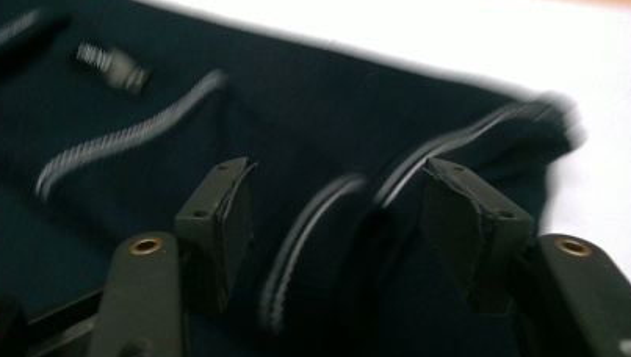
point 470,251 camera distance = 79 millimeters
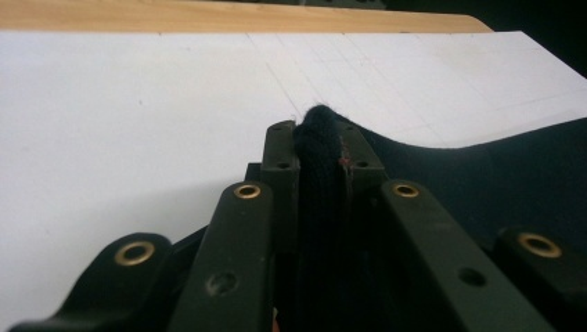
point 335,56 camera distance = 313 millimeters
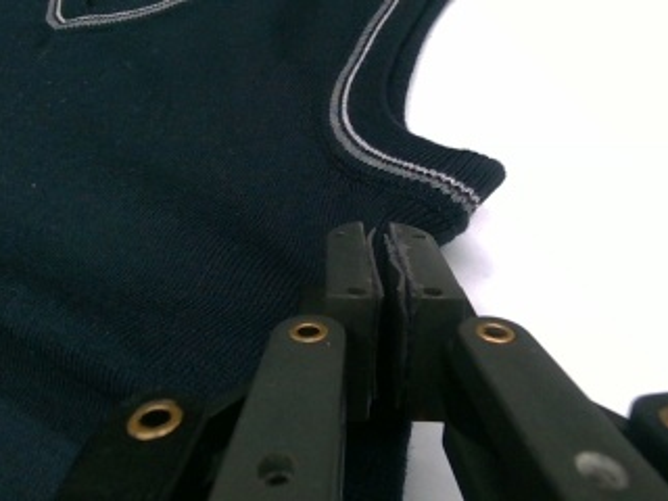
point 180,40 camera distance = 242 millimeters
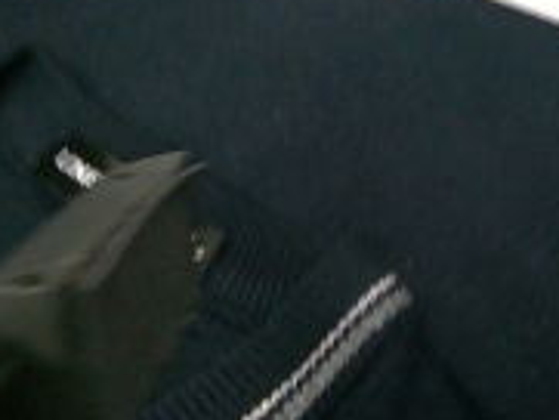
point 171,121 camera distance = 207 millimeters
